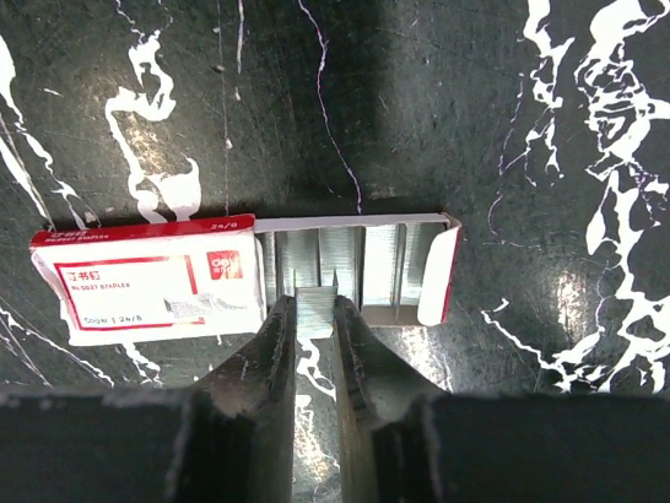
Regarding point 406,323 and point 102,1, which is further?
point 406,323

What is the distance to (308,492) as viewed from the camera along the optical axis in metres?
0.226

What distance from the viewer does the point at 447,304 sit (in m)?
0.165

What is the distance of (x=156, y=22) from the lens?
0.123 meters

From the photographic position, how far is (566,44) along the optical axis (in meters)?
0.134

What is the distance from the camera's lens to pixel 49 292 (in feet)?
0.529

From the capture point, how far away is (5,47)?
0.405ft

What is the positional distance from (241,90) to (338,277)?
66 mm

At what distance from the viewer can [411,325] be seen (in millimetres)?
169

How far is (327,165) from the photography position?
0.480 ft

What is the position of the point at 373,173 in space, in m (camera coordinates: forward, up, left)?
(0.149, 0.024, -0.012)

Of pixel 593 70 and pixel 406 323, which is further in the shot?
pixel 406 323

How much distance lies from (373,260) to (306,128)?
48mm

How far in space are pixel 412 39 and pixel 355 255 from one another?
66mm

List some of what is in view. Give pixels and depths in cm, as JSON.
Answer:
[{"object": "red-and-white staple box", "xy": [147, 285], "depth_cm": 14.9}]

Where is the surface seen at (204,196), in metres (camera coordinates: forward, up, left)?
(0.148, 0.017, 0.041)

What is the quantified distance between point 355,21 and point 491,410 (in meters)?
0.118

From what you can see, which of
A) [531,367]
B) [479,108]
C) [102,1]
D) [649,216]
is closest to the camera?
[102,1]
